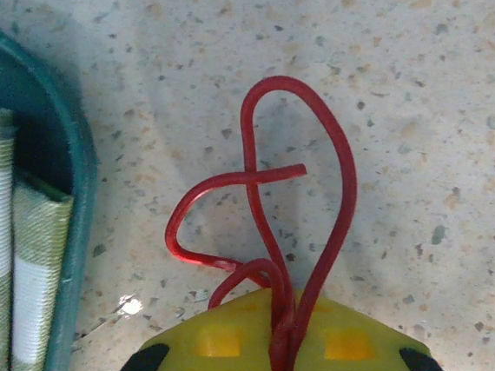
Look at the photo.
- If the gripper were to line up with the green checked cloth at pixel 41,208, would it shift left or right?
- left
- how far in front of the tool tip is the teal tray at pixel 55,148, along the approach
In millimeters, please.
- 13 mm
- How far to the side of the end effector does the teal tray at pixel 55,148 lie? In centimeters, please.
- left 5.9 cm
